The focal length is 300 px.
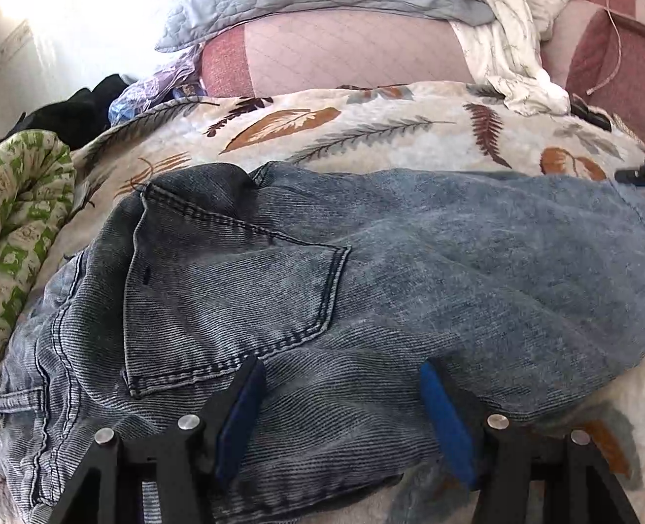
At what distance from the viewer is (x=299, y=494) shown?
0.256 ft

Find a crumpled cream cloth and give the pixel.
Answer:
(504, 39)

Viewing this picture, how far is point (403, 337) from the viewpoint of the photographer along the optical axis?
0.403 ft

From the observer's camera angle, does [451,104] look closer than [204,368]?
No

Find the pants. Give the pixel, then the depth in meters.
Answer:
(321, 290), 0.147 meters

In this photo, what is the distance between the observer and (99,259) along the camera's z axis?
12.1 cm

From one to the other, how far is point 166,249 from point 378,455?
5.64 inches

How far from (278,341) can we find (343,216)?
0.329ft

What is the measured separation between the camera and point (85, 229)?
0.269 meters

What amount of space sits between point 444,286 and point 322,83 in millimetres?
490

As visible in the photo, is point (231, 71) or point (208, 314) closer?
point (208, 314)

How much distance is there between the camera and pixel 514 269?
0.147 metres

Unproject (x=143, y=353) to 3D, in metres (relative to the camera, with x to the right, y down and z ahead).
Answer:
(-0.079, 0.038, 0.111)

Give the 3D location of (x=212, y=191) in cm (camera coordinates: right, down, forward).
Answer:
(-6.9, -4.5, 17.7)

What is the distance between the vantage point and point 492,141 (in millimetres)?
315

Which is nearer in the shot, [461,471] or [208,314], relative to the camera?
[461,471]

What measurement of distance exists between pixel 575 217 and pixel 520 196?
5.1 cm

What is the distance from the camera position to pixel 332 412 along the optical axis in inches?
3.97

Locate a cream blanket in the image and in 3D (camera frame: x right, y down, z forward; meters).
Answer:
(390, 127), at (0.083, -0.170, 0.347)

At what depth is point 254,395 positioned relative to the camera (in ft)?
0.317
